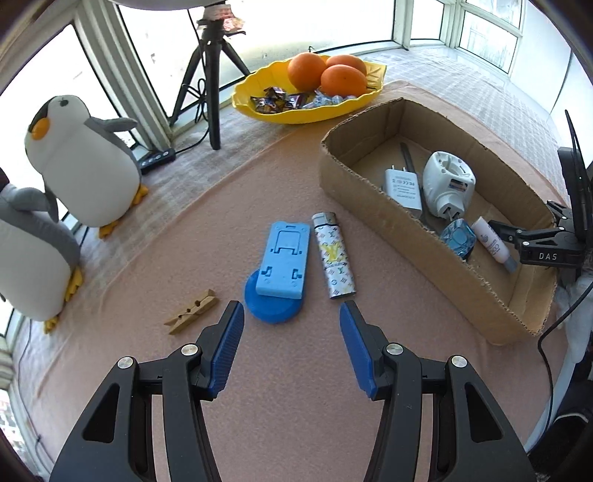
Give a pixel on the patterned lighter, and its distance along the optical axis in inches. [334, 256], 7.6 inches
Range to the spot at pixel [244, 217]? 9.2 inches
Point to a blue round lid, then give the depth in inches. [272, 310], 6.8 inches
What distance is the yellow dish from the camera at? 10.4 inches
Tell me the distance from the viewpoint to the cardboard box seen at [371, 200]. 6.7 inches
